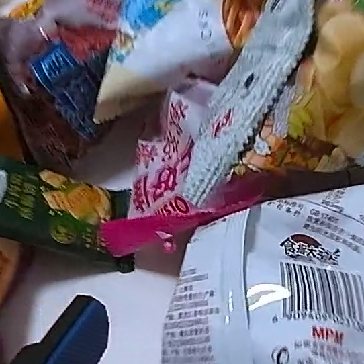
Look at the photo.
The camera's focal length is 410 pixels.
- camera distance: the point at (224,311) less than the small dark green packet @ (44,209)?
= Yes.
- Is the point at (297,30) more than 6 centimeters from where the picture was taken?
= Yes.
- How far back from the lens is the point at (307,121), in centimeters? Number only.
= 14.1
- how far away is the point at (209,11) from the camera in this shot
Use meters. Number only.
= 0.199
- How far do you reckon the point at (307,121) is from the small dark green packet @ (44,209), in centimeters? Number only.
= 13.7
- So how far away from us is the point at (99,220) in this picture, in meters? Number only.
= 0.221
